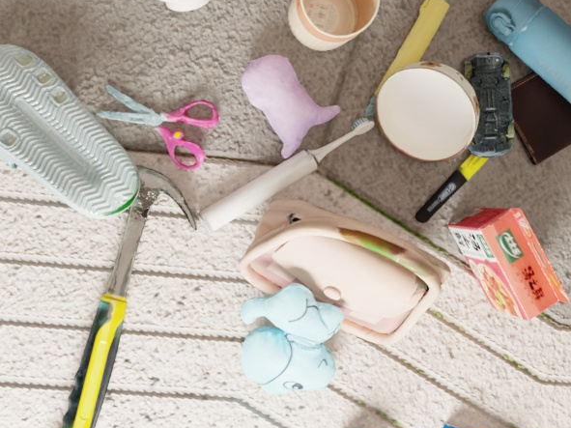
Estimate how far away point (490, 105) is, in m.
0.984
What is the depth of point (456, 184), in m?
1.001
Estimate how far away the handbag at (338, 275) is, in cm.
87.7
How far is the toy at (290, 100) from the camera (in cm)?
97.0
